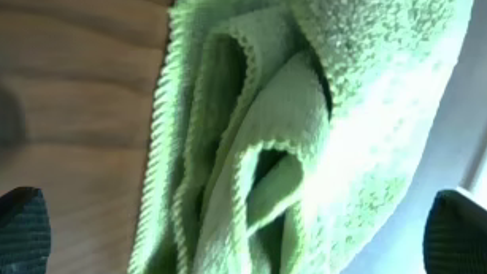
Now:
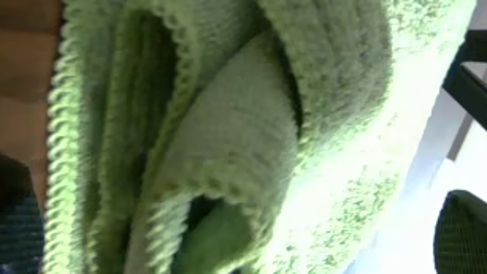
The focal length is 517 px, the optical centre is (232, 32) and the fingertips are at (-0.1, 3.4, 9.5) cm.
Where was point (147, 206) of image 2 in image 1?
[235, 157]
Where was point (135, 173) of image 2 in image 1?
[210, 152]
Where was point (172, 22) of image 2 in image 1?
[243, 42]
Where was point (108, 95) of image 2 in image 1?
[195, 94]
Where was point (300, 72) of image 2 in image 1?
[330, 76]
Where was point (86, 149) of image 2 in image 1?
[176, 133]
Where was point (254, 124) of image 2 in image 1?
[301, 108]
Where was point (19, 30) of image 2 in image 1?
[142, 46]
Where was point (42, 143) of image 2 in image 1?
[147, 127]
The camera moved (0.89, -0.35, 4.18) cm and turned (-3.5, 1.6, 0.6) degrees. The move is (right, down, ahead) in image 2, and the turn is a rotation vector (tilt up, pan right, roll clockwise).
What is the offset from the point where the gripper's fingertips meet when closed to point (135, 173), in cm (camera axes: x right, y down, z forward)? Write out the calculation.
Same point in image 1: (210, 152)
Lens distortion: small
With the camera's turn undone = (210, 152) rotated by (3.5, -1.6, -0.6) degrees = (197, 120)
Parallax in x = 197 - 135 = 62 px
Pixels from centre = 197 - 232 = -35 px
Depth = (focal length * move right - pixels from centre * move ahead) / parallax = (517 * 0.89 - (-35) * 4.18) / 62 = (460.13 - (-146.3)) / 62 = 606.43 / 62 = 9.8 cm
Right of the camera = (x - centre x) * depth / focal length = (135 - 232) * 9.8 / 517 = -1.8 cm
Down from the camera = (y - centre y) * depth / focal length = (173 - 32) * 9.8 / 517 = 2.7 cm
Offset = (right, down, depth) - fingertips = (-1.8, 2.7, 9.8) - (-0.1, 3.4, 9.5) = (-1.7, -0.7, 0.3) cm
Is that point where the fingertips would close? maybe
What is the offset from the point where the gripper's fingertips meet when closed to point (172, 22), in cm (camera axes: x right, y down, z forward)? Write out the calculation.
Same point in image 1: (243, 42)
Lens distortion: small
With the camera's turn undone = (243, 42) rotated by (3.5, -1.6, -0.6) degrees = (228, 10)
Parallax in x = 228 - 172 = 56 px
Pixels from centre = 228 - 232 = -4 px
Depth = (focal length * move right - pixels from centre * move ahead) / parallax = (517 * 0.89 - (-4) * 4.18) / 56 = (460.13 - (-16.72)) / 56 = 476.85 / 56 = 8.5 cm
Right of the camera = (x - centre x) * depth / focal length = (172 - 232) * 8.5 / 517 = -1.0 cm
Down from the camera = (y - centre y) * depth / focal length = (22 - 32) * 8.5 / 517 = -0.2 cm
Offset = (right, down, depth) - fingertips = (-1.0, -0.2, 8.5) - (-0.1, 3.4, 9.5) = (-0.9, -3.6, -1.0) cm
Is that point where the fingertips would close? no
